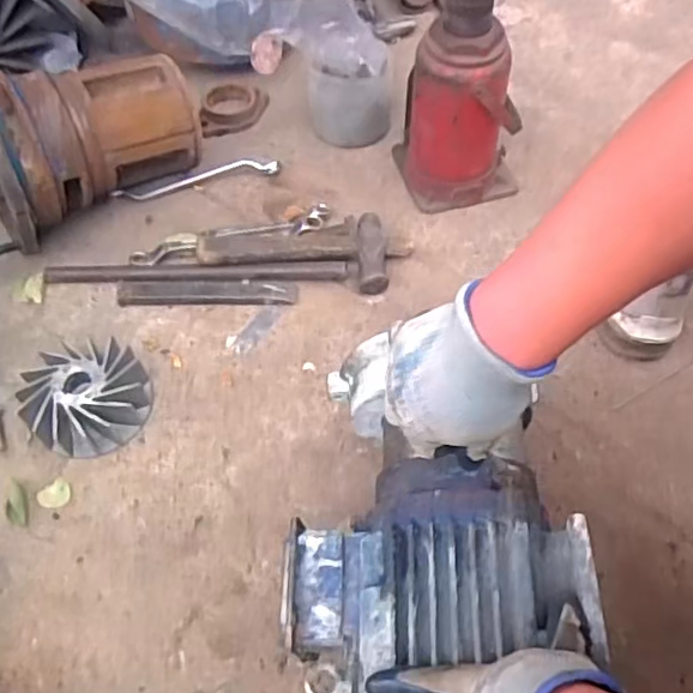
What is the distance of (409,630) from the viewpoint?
1.707 ft

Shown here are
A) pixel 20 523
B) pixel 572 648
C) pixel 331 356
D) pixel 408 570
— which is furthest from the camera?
pixel 331 356

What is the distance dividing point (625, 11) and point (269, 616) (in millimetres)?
1191

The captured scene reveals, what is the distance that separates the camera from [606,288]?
38.2 centimetres

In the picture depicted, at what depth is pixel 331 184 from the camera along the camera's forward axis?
3.439ft

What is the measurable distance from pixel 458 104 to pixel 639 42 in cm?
53.8

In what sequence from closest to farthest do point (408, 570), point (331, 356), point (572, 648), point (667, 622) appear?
point (572, 648) → point (408, 570) → point (667, 622) → point (331, 356)

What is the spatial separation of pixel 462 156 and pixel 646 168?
624mm

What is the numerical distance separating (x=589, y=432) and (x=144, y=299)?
57.4 centimetres

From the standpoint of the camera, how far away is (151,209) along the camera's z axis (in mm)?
1032

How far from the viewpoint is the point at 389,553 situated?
55.7cm

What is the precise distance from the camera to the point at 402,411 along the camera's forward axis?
0.488 m

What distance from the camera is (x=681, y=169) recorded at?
1.097 feet

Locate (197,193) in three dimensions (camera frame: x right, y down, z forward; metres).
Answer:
(-0.214, -0.218, 1.033)

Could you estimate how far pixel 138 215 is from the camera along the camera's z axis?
102.9 cm

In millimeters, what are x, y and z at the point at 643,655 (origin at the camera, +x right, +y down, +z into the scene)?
(285, 296, 657)

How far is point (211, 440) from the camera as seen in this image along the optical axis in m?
0.816

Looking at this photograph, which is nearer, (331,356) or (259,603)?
(259,603)

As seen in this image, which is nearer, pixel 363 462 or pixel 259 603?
pixel 259 603

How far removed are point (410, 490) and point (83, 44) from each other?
1042mm

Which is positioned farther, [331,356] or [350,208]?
[350,208]

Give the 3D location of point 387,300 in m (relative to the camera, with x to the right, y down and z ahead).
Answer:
(0.053, -0.058, 0.897)

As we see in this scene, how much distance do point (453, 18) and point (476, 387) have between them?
56.8 centimetres
